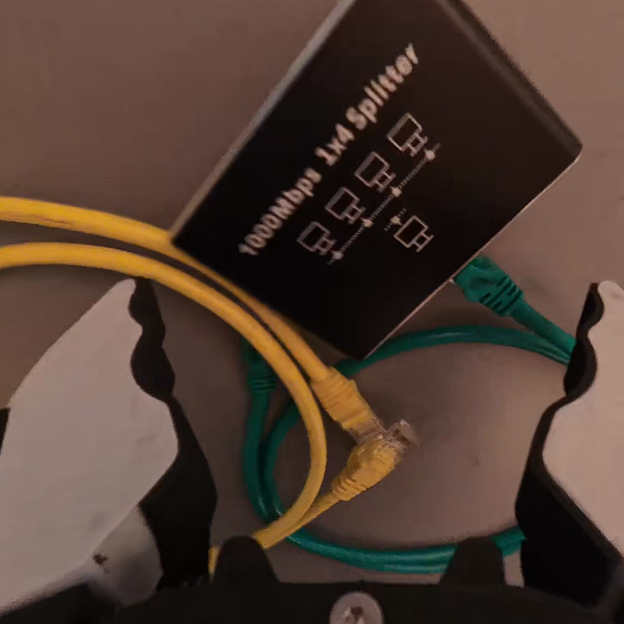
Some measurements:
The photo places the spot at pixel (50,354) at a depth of 10.2 centimetres.
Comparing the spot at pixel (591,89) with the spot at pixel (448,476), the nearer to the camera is the spot at pixel (591,89).
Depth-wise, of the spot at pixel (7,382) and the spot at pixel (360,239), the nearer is the spot at pixel (360,239).
